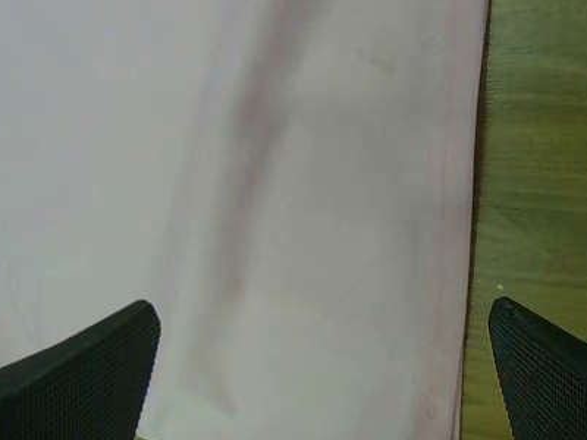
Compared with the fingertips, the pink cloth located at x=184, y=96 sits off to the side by 63 millimetres left.
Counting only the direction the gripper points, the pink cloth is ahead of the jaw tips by 131 millimetres.
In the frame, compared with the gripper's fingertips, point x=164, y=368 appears lower.
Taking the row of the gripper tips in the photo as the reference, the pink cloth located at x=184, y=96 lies above it.
